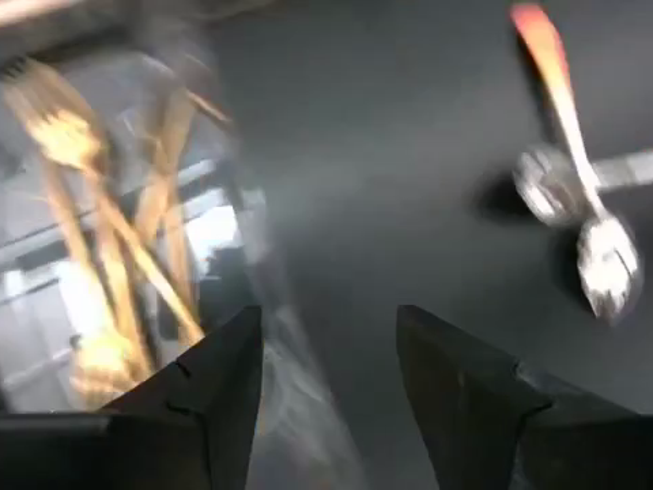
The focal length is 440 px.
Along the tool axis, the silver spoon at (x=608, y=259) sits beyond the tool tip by 16 centimetres.
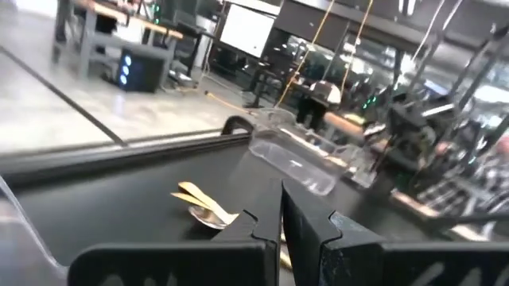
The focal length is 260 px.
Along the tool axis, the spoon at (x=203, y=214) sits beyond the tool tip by 21 centimetres.
